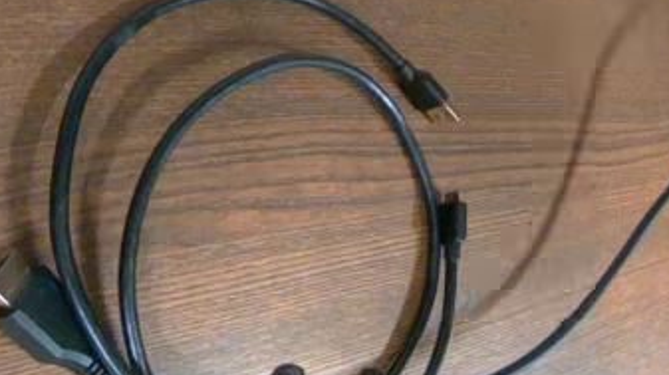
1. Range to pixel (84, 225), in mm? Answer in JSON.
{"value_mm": 215}
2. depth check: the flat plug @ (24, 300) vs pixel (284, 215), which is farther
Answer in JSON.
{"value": "pixel (284, 215)"}
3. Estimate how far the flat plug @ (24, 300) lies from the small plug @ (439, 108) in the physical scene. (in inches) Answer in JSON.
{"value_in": 8.1}
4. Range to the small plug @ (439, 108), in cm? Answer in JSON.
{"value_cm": 31.9}
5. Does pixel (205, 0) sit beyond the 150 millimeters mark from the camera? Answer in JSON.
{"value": true}
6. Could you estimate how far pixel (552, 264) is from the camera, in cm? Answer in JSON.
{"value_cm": 37.2}
